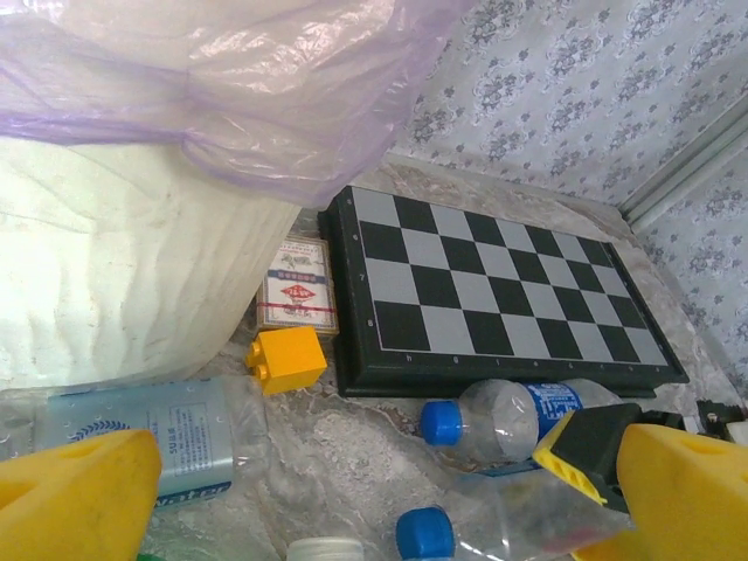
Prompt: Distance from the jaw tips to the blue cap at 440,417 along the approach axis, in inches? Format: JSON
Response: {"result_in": 6.8}

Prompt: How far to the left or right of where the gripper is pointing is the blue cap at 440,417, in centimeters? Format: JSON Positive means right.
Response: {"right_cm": 3.8}

